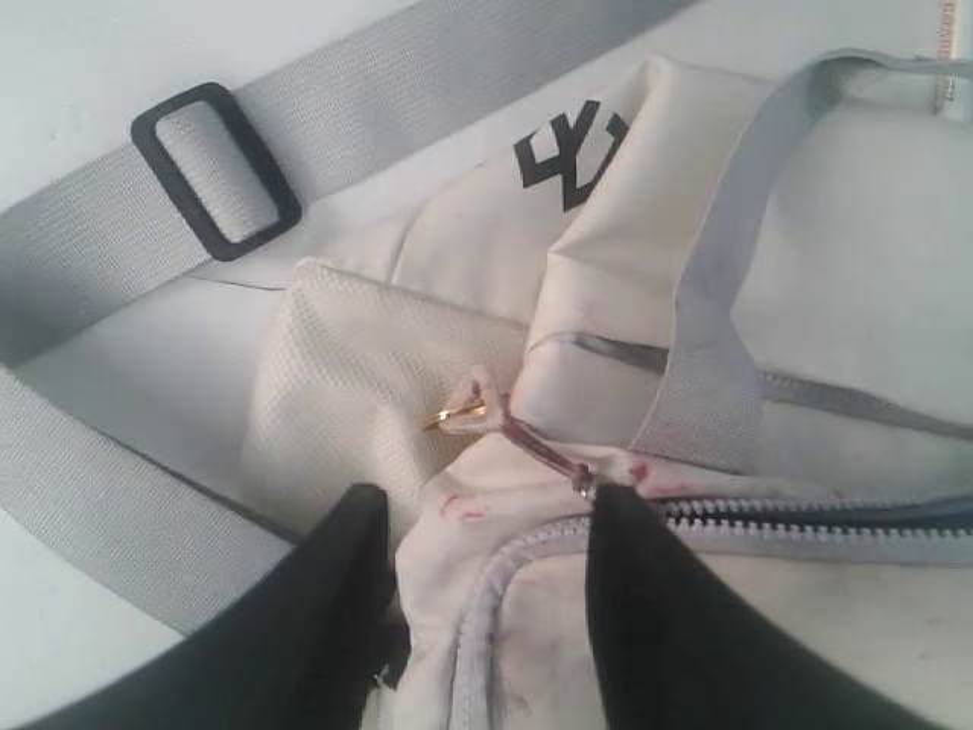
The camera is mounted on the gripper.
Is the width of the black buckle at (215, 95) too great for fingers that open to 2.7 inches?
no
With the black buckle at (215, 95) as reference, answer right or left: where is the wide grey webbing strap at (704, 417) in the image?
right
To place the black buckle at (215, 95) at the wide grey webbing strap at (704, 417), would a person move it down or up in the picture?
down
